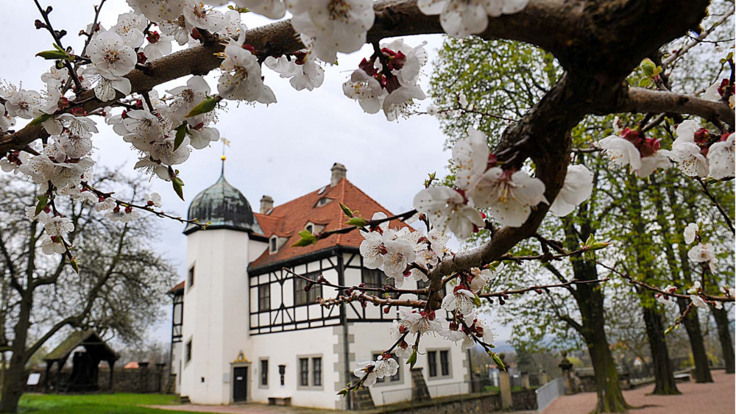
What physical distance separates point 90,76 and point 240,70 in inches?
31.2

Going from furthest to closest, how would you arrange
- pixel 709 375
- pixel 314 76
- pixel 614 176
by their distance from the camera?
pixel 709 375
pixel 614 176
pixel 314 76

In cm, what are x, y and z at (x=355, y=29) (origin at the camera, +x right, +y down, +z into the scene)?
(-2, -32, 87)

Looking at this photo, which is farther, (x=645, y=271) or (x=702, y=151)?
(x=645, y=271)

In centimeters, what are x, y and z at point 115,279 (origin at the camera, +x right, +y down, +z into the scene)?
(-748, 216, 1454)

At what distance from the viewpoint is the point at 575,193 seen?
1.03 m

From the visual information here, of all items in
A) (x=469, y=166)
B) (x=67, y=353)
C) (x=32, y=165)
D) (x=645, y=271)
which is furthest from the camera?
(x=67, y=353)

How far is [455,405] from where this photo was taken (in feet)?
45.8

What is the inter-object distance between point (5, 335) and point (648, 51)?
18793mm

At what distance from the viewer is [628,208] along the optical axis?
10.5 metres

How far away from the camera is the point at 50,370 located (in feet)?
78.2

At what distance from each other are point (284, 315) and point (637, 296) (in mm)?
9742

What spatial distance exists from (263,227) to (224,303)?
144 inches

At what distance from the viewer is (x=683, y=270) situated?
426 inches

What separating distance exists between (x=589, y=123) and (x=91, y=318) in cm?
1581

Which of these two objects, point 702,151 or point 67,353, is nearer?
point 702,151

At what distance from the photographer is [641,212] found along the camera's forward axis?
11172 mm

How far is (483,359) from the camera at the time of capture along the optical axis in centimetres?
2764

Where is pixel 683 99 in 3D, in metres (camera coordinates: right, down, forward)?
(0.71, -0.24, 1.11)

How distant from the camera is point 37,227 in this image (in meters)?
13.3

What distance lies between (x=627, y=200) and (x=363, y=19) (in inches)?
441

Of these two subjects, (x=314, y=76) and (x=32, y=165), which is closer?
(x=314, y=76)

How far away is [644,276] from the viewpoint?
9.51 metres
